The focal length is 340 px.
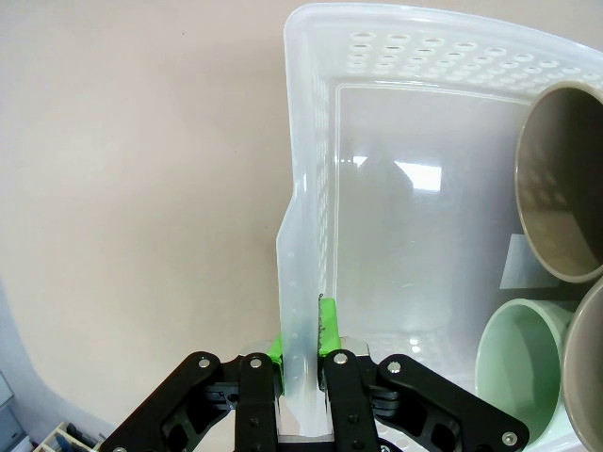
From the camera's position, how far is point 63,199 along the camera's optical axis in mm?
265

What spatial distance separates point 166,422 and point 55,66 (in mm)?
312

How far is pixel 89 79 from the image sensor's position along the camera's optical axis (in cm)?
22.2

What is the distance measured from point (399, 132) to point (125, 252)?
0.233 metres

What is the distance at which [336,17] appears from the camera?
10.7 cm

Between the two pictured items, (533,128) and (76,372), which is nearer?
(533,128)

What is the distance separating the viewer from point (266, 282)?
0.241 meters

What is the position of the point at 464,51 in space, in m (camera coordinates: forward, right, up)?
(0.123, 0.071, 0.078)

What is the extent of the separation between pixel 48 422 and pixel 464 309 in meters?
0.742

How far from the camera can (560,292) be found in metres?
0.207

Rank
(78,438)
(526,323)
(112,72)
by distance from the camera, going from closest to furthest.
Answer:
(526,323) → (112,72) → (78,438)

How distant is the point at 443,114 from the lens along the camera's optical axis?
0.610ft

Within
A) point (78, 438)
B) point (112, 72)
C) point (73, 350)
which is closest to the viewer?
point (112, 72)

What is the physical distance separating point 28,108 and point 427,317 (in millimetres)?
407

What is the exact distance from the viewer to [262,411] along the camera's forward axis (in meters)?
0.085

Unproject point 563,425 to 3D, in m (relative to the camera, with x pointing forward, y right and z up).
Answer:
(0.110, 0.128, -0.095)

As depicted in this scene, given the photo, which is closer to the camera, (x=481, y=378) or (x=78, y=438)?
(x=481, y=378)

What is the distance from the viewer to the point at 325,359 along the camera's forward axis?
0.109 meters

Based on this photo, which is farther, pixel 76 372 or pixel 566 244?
pixel 76 372

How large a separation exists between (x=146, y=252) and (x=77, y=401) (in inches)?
13.14

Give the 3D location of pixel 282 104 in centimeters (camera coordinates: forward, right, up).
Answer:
(20.0, -1.2, 7.8)

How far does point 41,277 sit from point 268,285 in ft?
0.925

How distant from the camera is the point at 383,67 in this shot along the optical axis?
161mm
